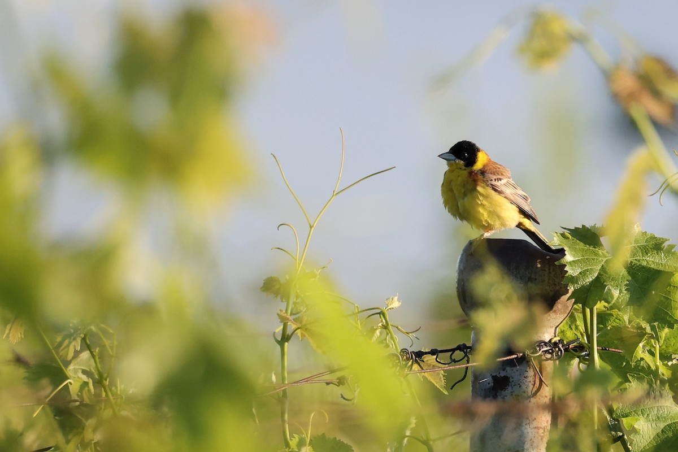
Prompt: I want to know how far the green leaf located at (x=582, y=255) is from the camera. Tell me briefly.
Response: The range from the camera to the green leaf located at (x=582, y=255) is 41.1 inches.

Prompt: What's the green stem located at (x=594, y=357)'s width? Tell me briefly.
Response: The width across the green stem located at (x=594, y=357) works out to 0.3 inches.

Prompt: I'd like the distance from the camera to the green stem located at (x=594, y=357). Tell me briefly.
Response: The green stem located at (x=594, y=357) has a depth from the camera of 42.5 inches.

